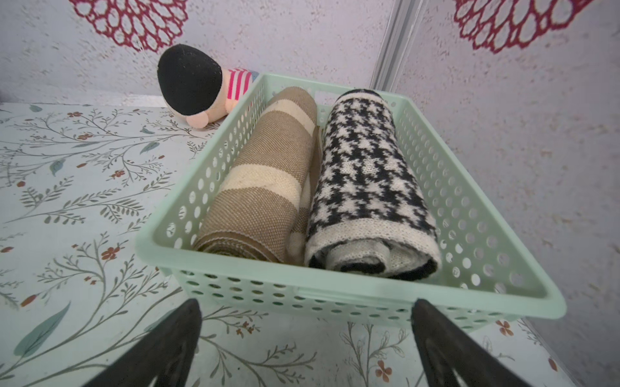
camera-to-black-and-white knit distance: 15.2 cm
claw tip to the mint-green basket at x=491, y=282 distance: 16.5 cm
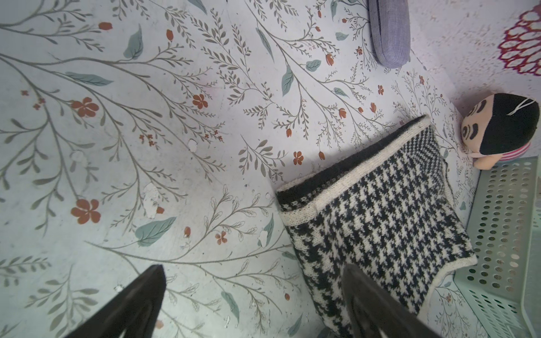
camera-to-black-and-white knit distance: 25.0 cm
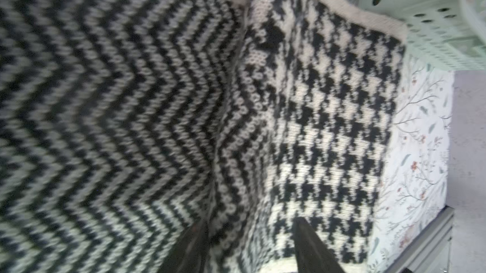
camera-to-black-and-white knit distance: 11.4 cm
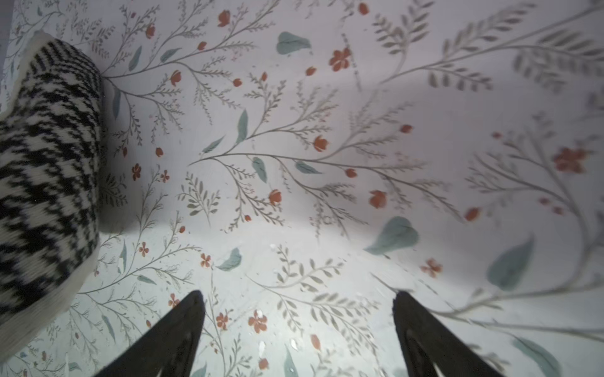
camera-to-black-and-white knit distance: 17.7 cm
